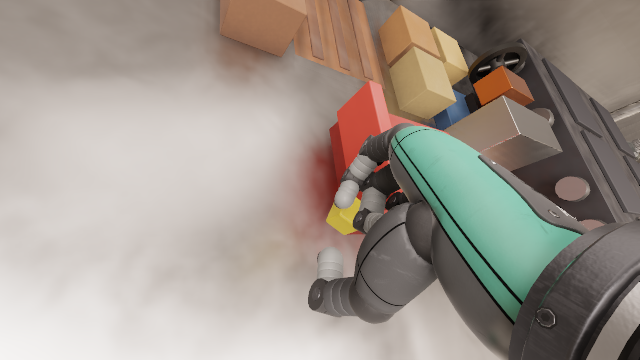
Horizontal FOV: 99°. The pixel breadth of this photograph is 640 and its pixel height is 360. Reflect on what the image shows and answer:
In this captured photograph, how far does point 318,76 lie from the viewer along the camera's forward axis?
0.39 metres

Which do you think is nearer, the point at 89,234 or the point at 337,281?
the point at 337,281

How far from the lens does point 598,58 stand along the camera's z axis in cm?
91.1

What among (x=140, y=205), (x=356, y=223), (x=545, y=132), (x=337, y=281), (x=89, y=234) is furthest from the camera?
(x=545, y=132)

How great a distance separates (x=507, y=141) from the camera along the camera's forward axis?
1.375ft

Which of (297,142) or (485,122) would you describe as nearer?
(297,142)

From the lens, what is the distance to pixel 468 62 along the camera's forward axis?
76.9 centimetres

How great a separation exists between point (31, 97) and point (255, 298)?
0.23 metres

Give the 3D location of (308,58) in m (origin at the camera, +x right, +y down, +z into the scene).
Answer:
(-0.016, -0.174, 0.394)

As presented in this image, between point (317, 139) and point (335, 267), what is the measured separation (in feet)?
0.70

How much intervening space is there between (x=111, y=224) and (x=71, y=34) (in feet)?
0.56

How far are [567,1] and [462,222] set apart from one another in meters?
0.96

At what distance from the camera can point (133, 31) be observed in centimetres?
26.6

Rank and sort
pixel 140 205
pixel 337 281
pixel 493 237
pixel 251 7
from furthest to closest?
pixel 251 7
pixel 140 205
pixel 337 281
pixel 493 237

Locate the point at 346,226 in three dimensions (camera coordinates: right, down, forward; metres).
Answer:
(0.021, 0.037, 0.221)

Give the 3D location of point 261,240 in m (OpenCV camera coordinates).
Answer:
(-0.055, 0.056, 0.257)

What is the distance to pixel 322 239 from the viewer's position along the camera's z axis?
29.3 cm

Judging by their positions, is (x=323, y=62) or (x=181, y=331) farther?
(x=323, y=62)

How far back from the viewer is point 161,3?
295 millimetres

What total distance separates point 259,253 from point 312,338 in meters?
0.09

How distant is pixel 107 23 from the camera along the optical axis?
0.836 feet

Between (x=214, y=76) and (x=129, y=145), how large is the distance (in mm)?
117

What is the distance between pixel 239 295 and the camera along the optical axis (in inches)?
9.01
